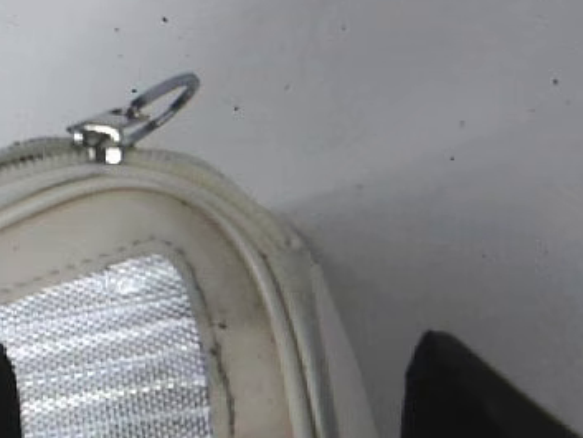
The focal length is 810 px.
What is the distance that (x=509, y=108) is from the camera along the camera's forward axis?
27.0cm

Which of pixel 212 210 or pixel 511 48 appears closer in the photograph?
pixel 212 210

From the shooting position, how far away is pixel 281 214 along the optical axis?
0.911 feet

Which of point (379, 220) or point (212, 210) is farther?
point (379, 220)

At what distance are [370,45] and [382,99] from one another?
0.019m

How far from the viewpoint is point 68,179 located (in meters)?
0.156

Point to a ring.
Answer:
(132, 121)

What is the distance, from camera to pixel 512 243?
26.6 cm

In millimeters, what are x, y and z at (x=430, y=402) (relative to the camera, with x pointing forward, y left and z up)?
(109, -18, -24)

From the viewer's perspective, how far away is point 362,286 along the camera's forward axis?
0.272 meters

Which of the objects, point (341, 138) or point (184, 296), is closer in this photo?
point (184, 296)

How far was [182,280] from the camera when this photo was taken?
14.5cm

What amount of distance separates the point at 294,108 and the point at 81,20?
0.284ft

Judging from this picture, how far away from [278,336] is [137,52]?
177mm

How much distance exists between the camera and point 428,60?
0.904 feet

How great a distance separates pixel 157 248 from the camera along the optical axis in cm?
14.7

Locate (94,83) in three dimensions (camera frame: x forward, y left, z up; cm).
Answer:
(29.2, 7.2, 4.9)

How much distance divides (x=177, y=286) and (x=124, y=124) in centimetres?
15.5
